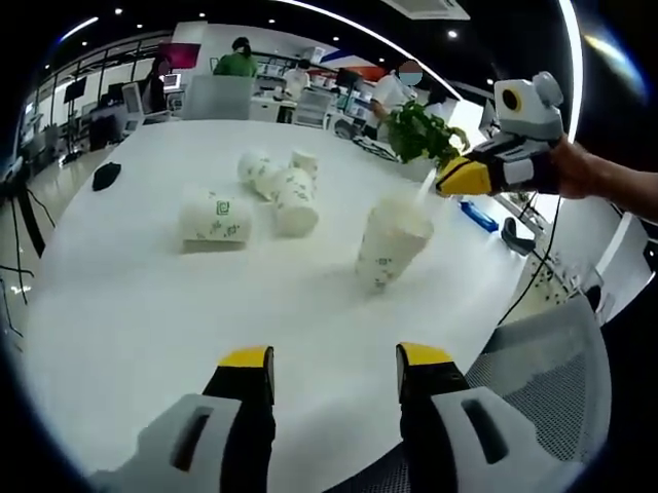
Estimate the distance that separates the surface at [491, 214] and the potted plant at [421, 130]. I need it in centimetres. Just the number.
Answer: 65
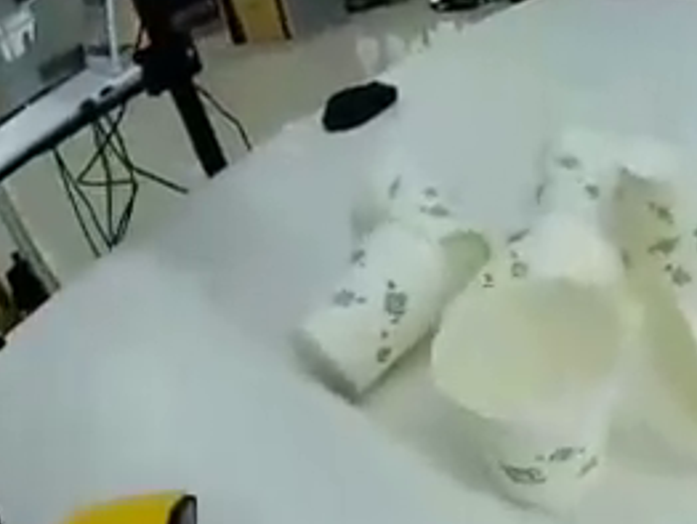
Estimate the distance that separates the cups at [565, 315] and the surface at [411, 323]. I need it in centimetres. Just the number.
Answer: 11
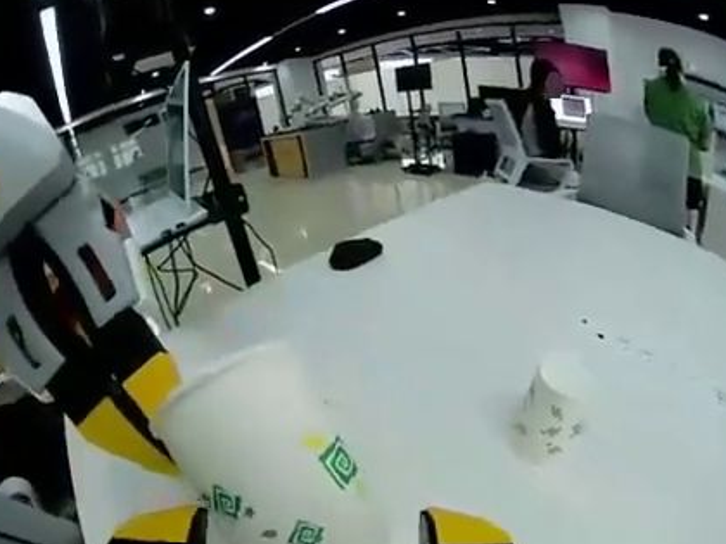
Estimate the distance that separates the surface at [331, 258] and the cup at [272, 489]. I need it in centimetres. Just the number.
Answer: 55
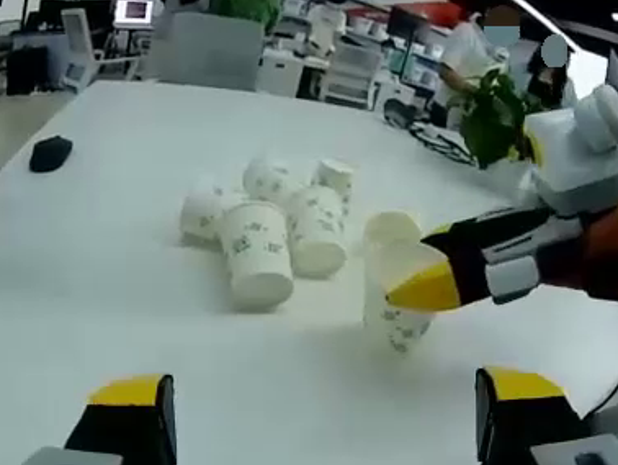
Estimate the distance that separates the surface at [311, 95] and the gripped cup at [401, 328]. I need it in centimetres. Just the number.
Answer: 305
